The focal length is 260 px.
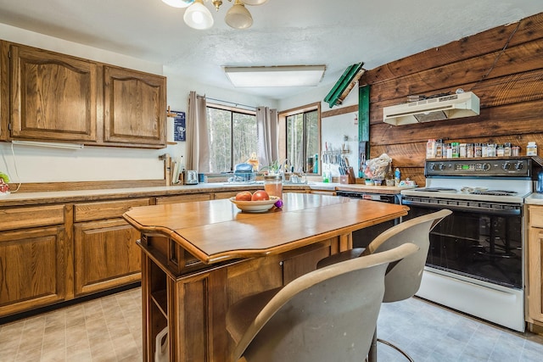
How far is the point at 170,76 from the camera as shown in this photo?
141 inches

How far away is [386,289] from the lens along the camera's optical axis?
1193 millimetres

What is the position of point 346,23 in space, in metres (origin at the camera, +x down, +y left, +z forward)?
(-1.44, -0.68, 2.38)

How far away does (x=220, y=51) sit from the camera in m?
2.89

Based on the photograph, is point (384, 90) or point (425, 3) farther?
point (384, 90)

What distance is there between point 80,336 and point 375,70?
13.2 feet

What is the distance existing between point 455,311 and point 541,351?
520 millimetres

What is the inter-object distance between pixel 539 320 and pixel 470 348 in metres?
0.57

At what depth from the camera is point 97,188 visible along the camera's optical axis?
2.86 m

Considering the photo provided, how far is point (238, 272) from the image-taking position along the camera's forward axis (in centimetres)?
116

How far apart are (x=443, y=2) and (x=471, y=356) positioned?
8.37 ft

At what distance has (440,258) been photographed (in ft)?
7.34

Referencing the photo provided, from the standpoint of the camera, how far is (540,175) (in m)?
2.16

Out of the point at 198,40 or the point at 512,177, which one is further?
the point at 198,40

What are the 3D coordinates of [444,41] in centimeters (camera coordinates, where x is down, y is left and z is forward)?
(-146, -180, 272)

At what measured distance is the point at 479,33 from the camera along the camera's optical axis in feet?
8.38

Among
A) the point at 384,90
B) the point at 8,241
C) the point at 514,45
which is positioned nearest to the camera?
the point at 8,241

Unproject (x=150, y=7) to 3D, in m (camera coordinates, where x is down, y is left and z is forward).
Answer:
(-1.41, 0.98, 2.12)

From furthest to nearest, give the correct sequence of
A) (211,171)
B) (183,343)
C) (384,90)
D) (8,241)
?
(211,171) → (384,90) → (8,241) → (183,343)

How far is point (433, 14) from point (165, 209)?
105 inches

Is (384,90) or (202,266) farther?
(384,90)

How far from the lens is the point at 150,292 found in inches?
51.7

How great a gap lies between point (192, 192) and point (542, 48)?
11.5 ft
